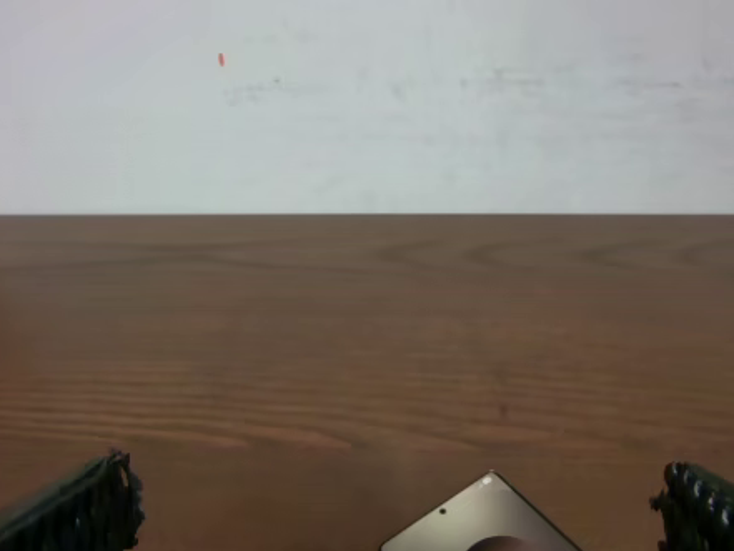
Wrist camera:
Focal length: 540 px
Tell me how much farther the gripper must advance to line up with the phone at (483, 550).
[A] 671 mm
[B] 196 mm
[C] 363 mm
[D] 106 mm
[D] 106 mm

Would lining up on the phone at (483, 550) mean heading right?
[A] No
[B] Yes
[B] Yes

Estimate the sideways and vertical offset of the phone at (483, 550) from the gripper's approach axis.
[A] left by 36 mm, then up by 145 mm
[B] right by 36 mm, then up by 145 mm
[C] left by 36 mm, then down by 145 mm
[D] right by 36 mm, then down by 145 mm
[D] right by 36 mm, then down by 145 mm

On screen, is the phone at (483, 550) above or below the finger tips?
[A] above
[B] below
[B] below

